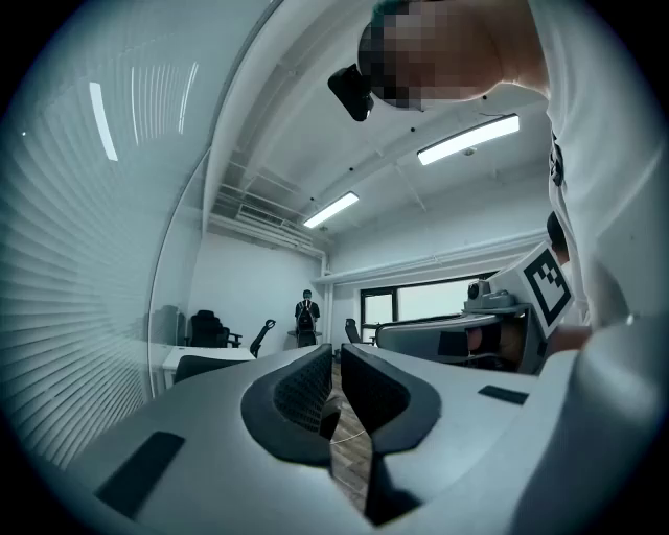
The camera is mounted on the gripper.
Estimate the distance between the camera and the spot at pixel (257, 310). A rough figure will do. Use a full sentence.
The estimated depth of the spot at pixel (257, 310) from the camera is 2.7 m.
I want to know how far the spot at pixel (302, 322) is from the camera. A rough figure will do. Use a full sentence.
The estimated depth of the spot at pixel (302, 322) from the camera is 2.5 m.
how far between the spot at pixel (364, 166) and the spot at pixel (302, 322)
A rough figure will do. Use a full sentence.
Between the spot at pixel (364, 166) and the spot at pixel (302, 322), the distance is 2.6 m.
